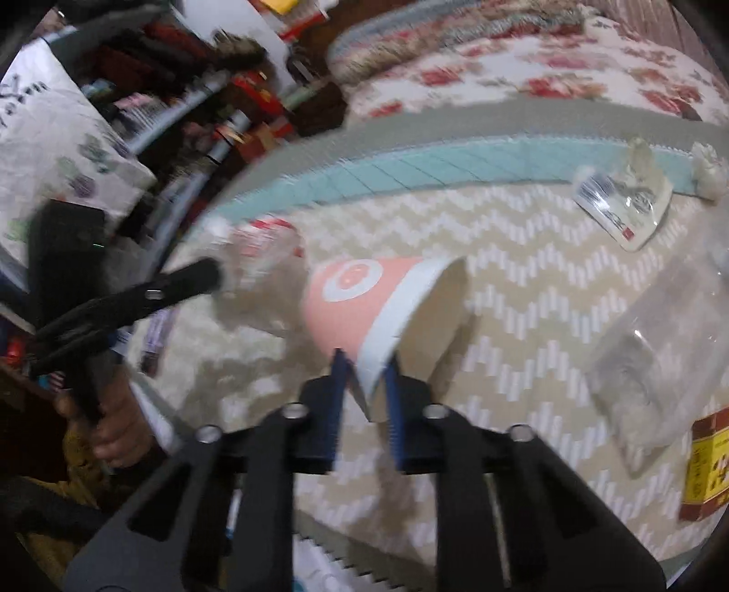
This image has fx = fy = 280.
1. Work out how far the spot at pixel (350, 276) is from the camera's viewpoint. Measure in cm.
Roughly 14.2 centimeters
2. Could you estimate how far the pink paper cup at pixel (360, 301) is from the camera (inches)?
Roughly 4.9 inches
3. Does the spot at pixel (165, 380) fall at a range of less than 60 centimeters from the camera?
Yes
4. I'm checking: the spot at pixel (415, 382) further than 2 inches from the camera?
Yes
